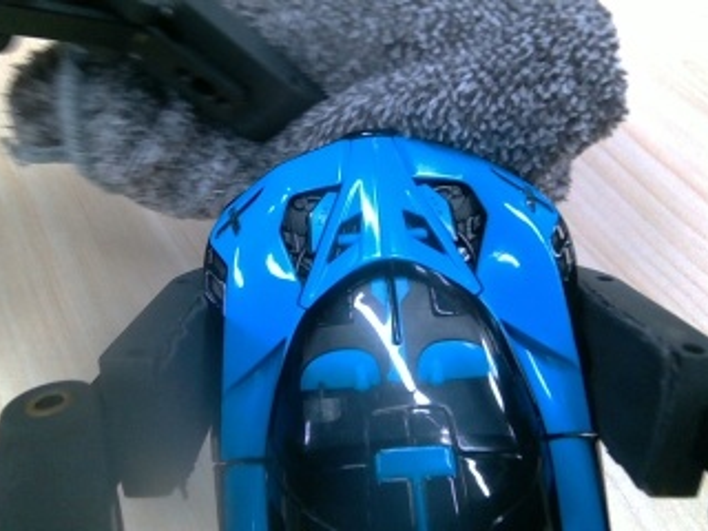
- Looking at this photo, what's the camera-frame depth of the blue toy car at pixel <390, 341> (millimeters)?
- Estimated at 70 millimeters.
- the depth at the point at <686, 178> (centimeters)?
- It's 19.4 centimeters away.
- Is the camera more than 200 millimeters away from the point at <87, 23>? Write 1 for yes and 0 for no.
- 0
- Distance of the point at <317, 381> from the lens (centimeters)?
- It's roughly 6.9 centimeters from the lens.
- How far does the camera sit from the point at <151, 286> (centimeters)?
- Around 18.7 centimeters.
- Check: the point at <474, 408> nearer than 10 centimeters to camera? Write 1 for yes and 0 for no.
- 1
